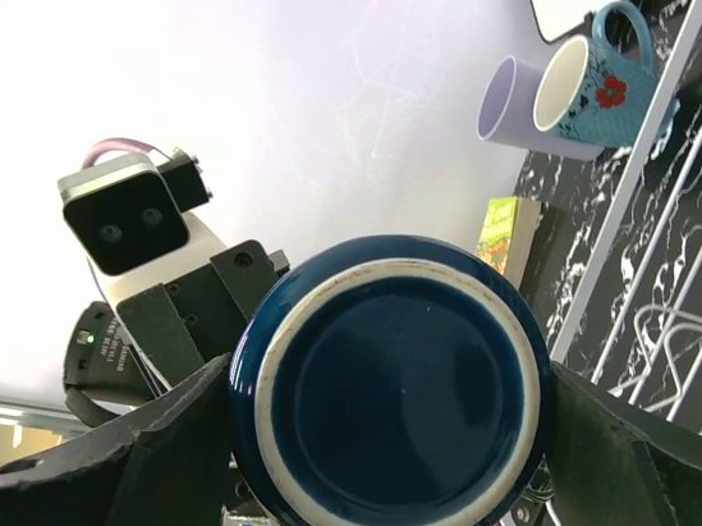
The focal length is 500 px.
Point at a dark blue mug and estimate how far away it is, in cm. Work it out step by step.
Location: (390, 369)
Opposite edges: (232, 400), (551, 400)
Apparent size = 551 - 232 = 319 px
True size ≈ 7.6 cm
Distance from the camera = focal length * true size / apparent size = 500 * 7.6 / 319 = 11.9 cm
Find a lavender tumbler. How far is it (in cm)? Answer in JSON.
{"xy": [510, 122], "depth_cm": 49.9}
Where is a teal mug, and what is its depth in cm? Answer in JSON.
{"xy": [595, 94], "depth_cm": 41.0}
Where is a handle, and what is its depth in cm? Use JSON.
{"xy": [597, 28], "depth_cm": 42.7}
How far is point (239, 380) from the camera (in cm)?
11.3
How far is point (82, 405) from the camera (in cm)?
26.4
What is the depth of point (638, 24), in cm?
43.3
